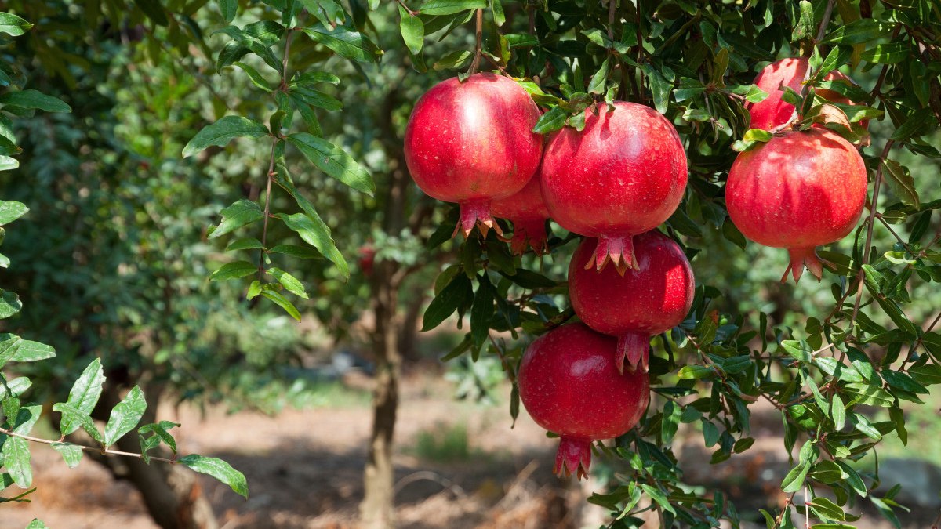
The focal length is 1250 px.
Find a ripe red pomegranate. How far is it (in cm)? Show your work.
Location: (615, 178)
Edge pixels: (588, 265), (648, 108)
Size in the image = sqrt((648 - 588)**2 + (265 - 108)**2) = 168 px
Actual size ~ 9.8 cm
Distance from the camera = focal length * actual size / size in the image = 1250 * 9.8 / 168 = 72.9 cm
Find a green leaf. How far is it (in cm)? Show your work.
Location: (333, 161)
Edge pixels: (292, 134), (375, 190)
Size in the image = sqrt((375 - 292)**2 + (190 - 134)**2) = 100 px
Actual size ~ 6.2 cm
Distance from the camera = focal length * actual size / size in the image = 1250 * 6.2 / 100 = 77.5 cm
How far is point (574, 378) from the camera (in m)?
0.828
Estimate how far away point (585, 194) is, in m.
0.728
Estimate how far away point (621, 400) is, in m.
0.832
